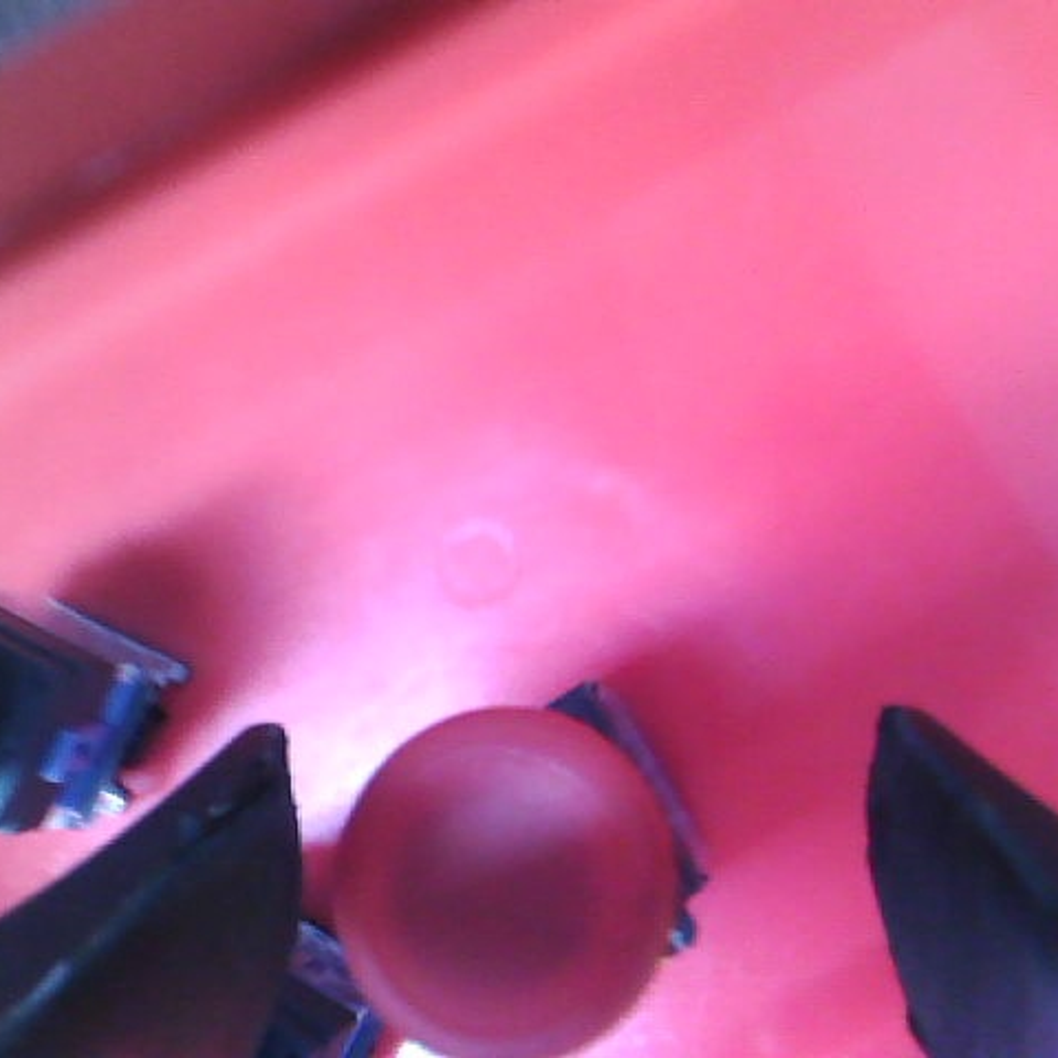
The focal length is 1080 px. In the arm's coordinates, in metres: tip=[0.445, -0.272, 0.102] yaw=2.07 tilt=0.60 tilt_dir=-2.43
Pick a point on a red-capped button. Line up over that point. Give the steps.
Red-capped button: at (505, 876)
Where the gripper would land: (605, 801)
Offset right in the image ~ -0.011 m
Offset up in the image ~ -0.008 m
Image right, in the arm's axes = (cos(yaw), sin(yaw)) = (cos(2.07), sin(2.07)) = (-0.479, 0.878)
Image up, in the arm's axes = (-sin(yaw), cos(yaw)) = (-0.878, -0.479)
Move = offset right * image right + offset up * image up = -0.011 * (-0.479, 0.878) + (-0.008) * (-0.878, -0.479) = (0.012, -0.006) m
Target = tip + move = (0.445, -0.272) + (0.012, -0.006) = (0.457, -0.278) m
Length of the move = sqrt(0.012**2 + (-0.006)**2) = 0.013 m
Lined up before the move (within 0.02 m)? 0.013 < 0.02, so yes
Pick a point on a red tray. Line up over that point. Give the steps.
Red tray: at (805, 333)
Where the gripper would land: (605, 801)
Offset right in the image ~ 0.029 m
Offset up in the image ~ 0.080 m
Image right, in the arm's axes = (cos(yaw), sin(yaw)) = (cos(2.07), sin(2.07)) = (-0.479, 0.878)
Image up, in the arm's axes = (-sin(yaw), cos(yaw)) = (-0.878, -0.479)
Move = offset right * image right + offset up * image up = 0.029 * (-0.479, 0.878) + 0.080 * (-0.878, -0.479) = (-0.084, -0.013) m
Target = tip + move = (0.445, -0.272) + (-0.084, -0.013) = (0.361, -0.285) m
Length of the move = sqrt((-0.084)**2 + (-0.013)**2) = 0.085 m
Lined up before the move (within 0.02 m)? 0.085 >= 0.02, so no
